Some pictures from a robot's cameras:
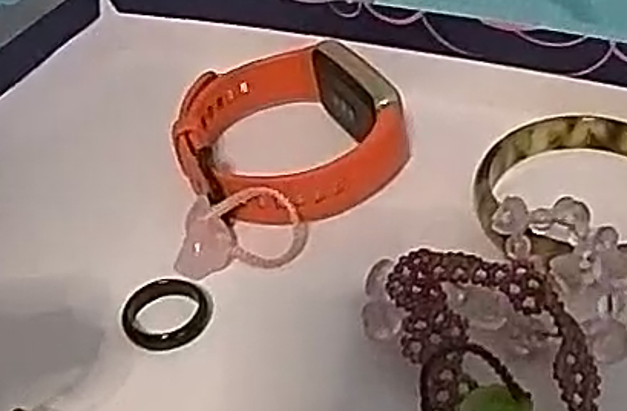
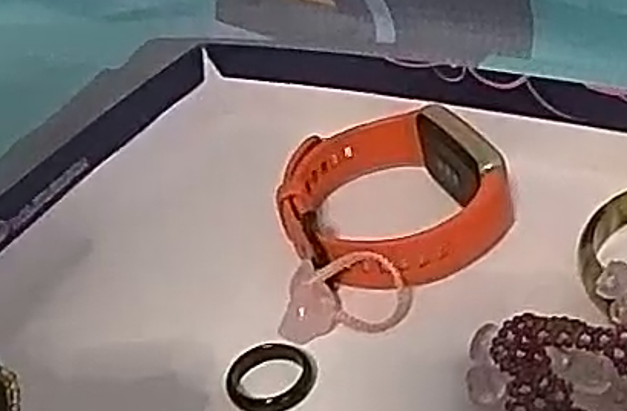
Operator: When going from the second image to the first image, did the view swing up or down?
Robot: Down
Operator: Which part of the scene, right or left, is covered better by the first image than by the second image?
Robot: Right
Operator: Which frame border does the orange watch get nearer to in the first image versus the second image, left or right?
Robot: Left
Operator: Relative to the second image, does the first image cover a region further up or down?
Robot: Down
